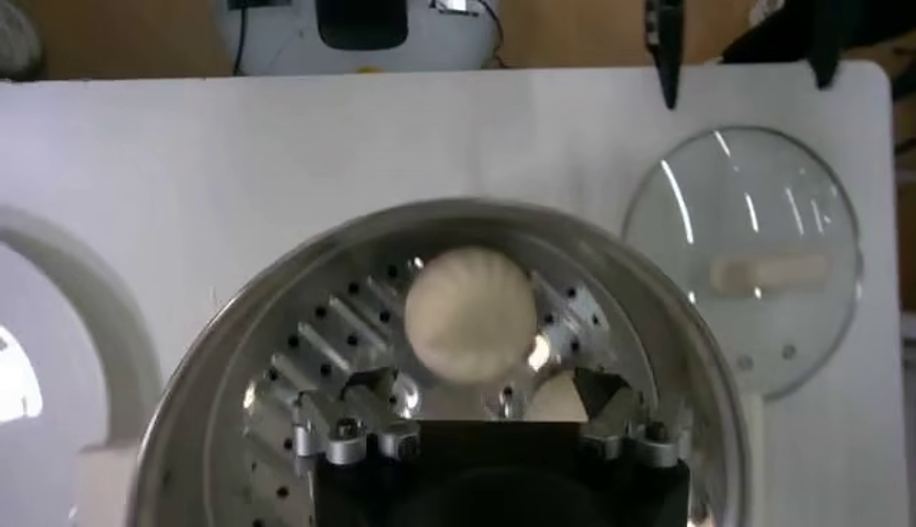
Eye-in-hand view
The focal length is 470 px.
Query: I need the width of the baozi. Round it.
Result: 7 cm.
